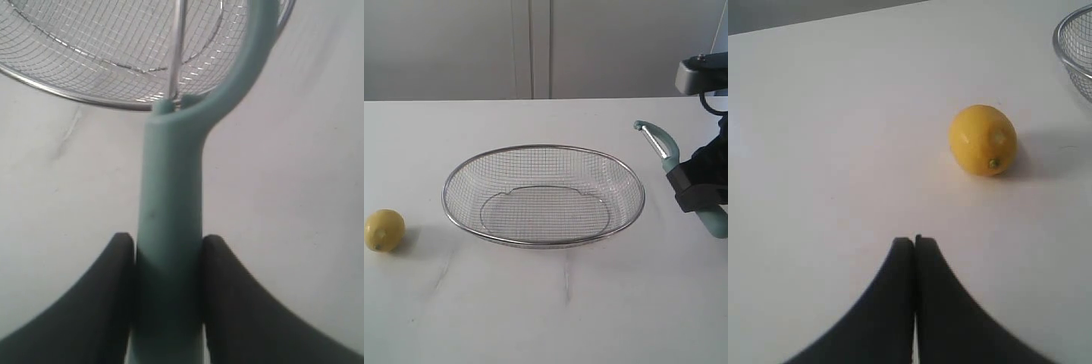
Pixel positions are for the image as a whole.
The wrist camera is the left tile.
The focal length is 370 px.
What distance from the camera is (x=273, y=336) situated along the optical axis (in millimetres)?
68

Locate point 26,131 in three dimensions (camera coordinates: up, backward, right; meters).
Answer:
(0.043, -0.313, -0.132)

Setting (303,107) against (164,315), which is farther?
(303,107)

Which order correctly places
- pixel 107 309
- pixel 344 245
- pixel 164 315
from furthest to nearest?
pixel 344 245 > pixel 164 315 > pixel 107 309

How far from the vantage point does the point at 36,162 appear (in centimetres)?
31.1

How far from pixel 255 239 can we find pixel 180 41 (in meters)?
0.17

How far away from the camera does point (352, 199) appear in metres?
0.29

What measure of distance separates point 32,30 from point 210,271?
0.29m

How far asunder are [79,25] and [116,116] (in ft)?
0.27

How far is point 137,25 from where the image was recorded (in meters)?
0.30

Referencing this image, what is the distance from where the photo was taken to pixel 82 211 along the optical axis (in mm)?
307

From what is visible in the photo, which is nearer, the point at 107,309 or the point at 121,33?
the point at 107,309

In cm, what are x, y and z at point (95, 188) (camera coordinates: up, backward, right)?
(-0.5, -30.6, -7.2)

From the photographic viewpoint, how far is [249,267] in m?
0.29

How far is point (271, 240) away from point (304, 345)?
0.23 m

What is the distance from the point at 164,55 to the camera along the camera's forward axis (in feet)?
0.98

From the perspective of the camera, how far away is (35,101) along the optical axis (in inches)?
12.27
